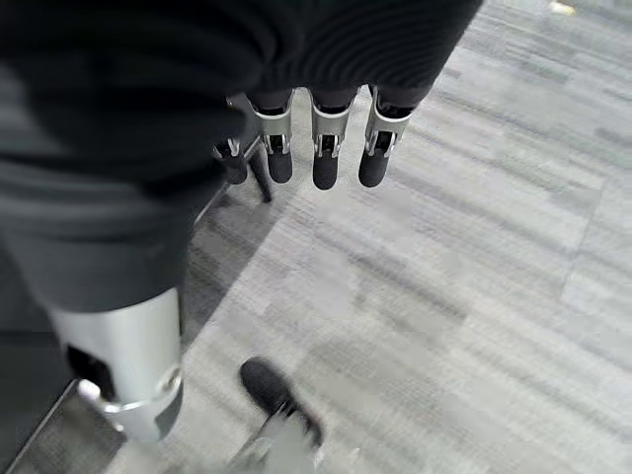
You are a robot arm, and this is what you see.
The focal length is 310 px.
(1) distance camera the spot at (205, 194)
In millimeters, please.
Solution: That's 70 millimeters.
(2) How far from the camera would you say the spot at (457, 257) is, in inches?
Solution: About 24.9 inches.
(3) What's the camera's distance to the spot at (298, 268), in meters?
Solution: Close to 0.644 meters.
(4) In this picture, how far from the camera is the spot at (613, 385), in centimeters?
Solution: Roughly 54.1 centimeters from the viewpoint.
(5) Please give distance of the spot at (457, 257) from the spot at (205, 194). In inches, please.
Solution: The distance is about 25.9 inches.
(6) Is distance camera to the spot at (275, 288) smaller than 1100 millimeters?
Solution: yes
